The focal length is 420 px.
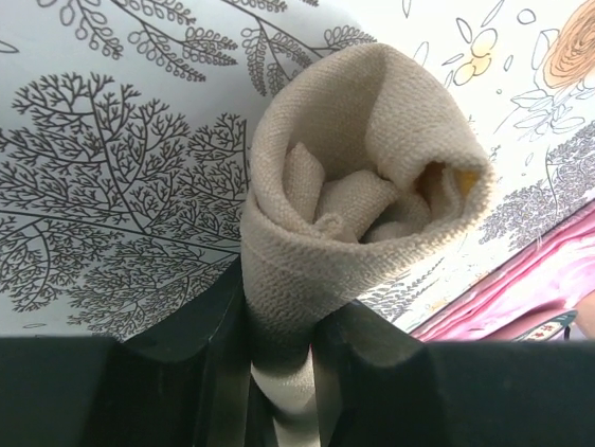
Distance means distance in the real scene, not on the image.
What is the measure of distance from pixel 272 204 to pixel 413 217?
0.113 ft

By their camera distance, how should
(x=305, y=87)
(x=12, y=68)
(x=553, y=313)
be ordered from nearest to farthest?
(x=12, y=68), (x=305, y=87), (x=553, y=313)

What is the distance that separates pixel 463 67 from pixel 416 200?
5.5cm

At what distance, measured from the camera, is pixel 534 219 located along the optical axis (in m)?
0.255

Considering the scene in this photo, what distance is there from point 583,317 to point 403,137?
0.609 m

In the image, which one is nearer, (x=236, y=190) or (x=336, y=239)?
(x=336, y=239)

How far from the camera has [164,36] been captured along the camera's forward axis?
0.263ft

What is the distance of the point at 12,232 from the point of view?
0.321 feet

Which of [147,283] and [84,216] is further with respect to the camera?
[147,283]

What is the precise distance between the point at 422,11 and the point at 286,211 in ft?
0.208

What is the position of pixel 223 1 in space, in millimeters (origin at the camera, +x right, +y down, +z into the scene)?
(-15, -44, 80)

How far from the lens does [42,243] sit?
0.104 m

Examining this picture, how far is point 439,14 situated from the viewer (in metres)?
0.106

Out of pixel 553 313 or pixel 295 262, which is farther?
pixel 553 313

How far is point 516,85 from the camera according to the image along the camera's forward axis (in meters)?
0.143

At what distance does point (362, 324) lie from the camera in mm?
86

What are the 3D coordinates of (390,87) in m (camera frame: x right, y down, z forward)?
(0.021, -0.030, 0.093)

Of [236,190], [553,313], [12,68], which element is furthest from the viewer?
[553,313]

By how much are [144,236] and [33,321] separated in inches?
1.82

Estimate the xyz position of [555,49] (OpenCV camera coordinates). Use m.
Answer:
(0.086, -0.058, 0.138)

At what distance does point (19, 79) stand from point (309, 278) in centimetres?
6.7

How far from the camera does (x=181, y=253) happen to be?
0.132 m

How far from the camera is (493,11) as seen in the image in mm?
113
